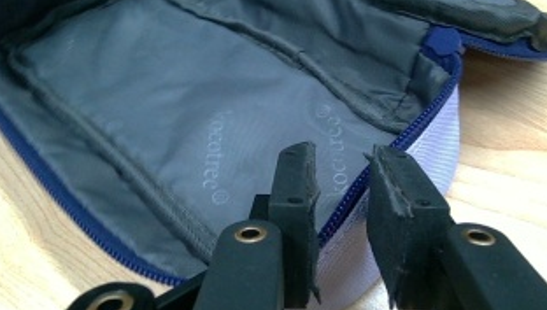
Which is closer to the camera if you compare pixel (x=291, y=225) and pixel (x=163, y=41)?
pixel (x=291, y=225)
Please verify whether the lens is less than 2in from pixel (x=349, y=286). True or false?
false
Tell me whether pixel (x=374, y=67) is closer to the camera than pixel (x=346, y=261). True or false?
false
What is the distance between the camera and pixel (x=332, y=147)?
about 6.0in
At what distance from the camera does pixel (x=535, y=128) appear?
about 6.2in
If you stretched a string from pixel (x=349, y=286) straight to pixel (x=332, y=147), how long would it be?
about 2.4in
